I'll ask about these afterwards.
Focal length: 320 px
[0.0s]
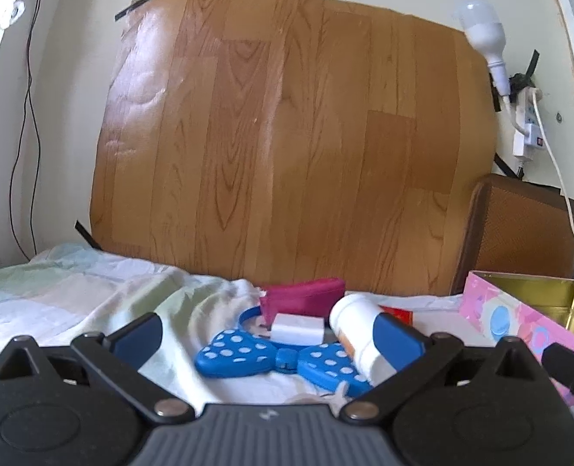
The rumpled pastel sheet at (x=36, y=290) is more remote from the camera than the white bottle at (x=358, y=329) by 9.4 cm.
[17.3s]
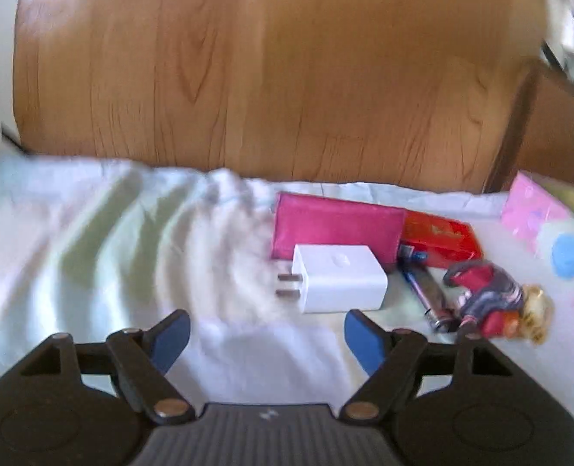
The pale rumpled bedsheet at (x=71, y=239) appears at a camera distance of 21.2 cm.
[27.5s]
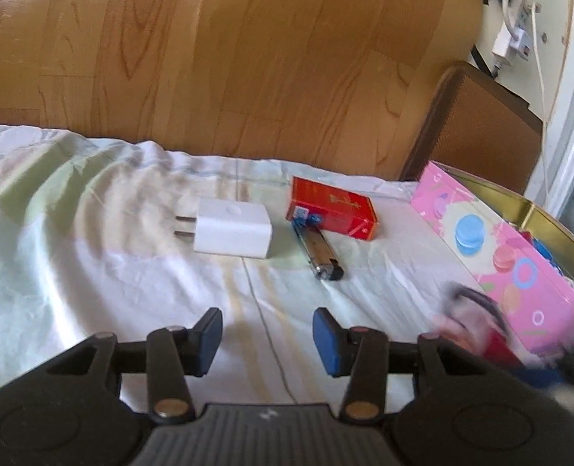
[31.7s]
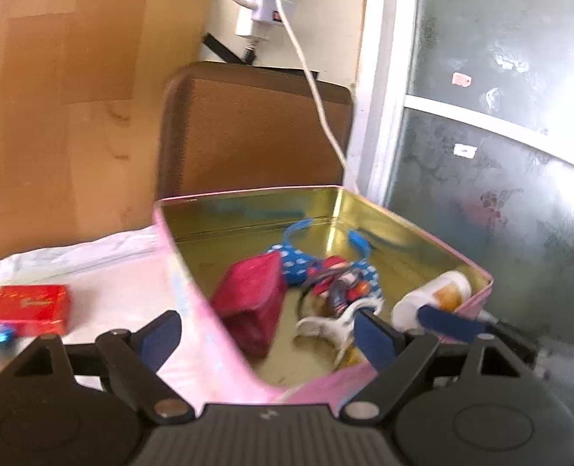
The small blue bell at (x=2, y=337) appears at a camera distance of 20.4 cm.
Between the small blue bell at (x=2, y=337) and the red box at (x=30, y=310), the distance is 4.3 cm.
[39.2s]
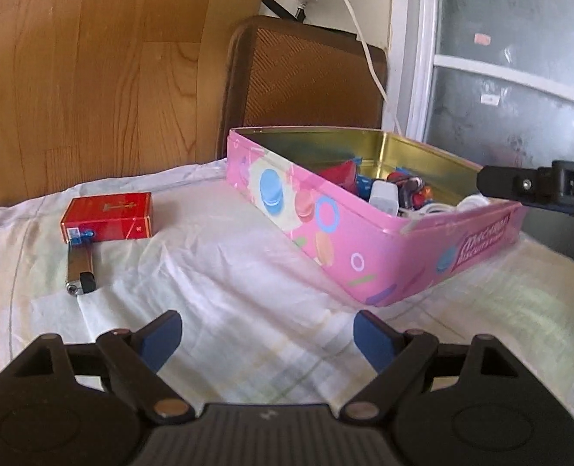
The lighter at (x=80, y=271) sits 20.6 cm from the camera.
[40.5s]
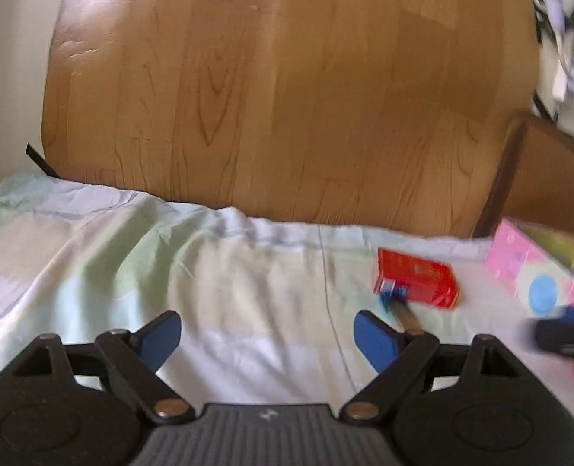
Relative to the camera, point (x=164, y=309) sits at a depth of 21.9 cm.
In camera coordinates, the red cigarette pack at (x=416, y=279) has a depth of 29.3 cm.
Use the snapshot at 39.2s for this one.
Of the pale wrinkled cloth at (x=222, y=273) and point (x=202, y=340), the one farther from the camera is the pale wrinkled cloth at (x=222, y=273).
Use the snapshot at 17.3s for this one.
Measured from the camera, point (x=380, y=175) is 43.8 cm away.
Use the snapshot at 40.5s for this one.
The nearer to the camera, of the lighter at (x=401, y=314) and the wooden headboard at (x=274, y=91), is the lighter.
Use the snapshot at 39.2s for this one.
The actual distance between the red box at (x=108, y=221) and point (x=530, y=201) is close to 31.6 cm.
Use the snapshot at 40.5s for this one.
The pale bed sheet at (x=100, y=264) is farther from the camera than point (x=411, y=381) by 16.6 cm.
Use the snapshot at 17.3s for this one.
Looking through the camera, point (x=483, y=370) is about 7.5 cm away.
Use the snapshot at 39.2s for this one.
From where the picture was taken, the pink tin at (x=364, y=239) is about 21.7 cm away.
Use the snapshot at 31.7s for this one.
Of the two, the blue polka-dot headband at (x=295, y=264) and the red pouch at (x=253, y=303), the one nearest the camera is the red pouch.
